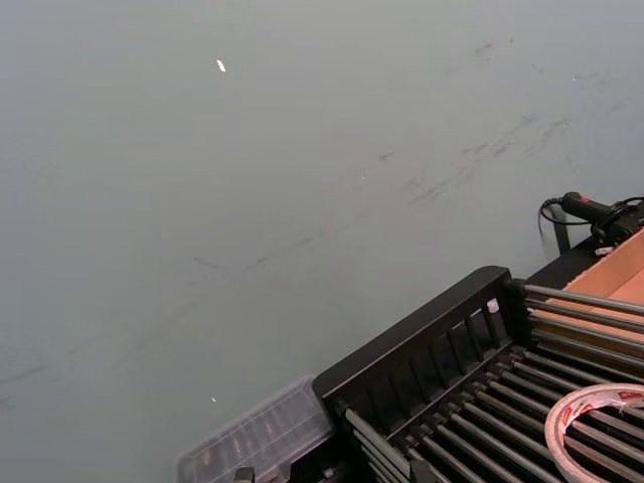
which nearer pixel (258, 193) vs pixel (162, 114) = pixel (162, 114)
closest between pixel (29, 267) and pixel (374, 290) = pixel (29, 267)
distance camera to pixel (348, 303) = 48.3 centimetres
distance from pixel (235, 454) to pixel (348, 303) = 20.5 centimetres
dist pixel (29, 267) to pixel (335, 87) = 33.2 centimetres
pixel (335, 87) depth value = 39.4 centimetres
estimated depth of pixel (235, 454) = 42.3 centimetres
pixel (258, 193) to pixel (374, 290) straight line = 19.0 centimetres
